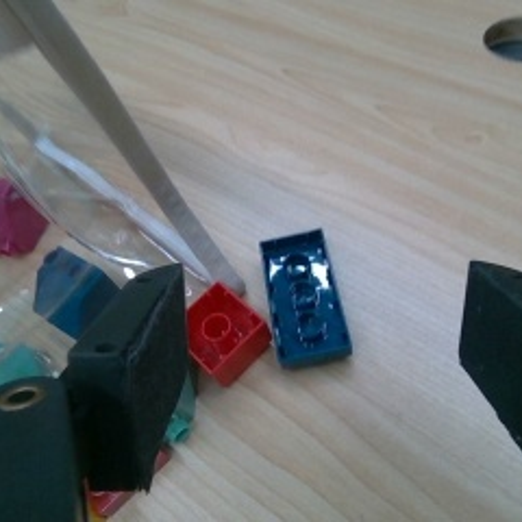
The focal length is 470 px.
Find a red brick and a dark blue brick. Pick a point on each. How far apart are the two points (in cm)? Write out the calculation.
Red brick: at (227, 331), depth ≈ 19.8 cm
Dark blue brick: at (305, 296), depth ≈ 21.7 cm
Offset in the image plane ≈ 3.6 cm
Depth offset = 21.7 - 19.8 = 1.9 cm
Total distance = sqrt(offset in the image plane^2 + depth offset^2) = sqrt(3.6^2 + 1.9^2) = 4.1 cm
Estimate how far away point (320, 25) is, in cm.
34.6
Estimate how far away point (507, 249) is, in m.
0.223
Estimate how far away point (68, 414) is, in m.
0.062
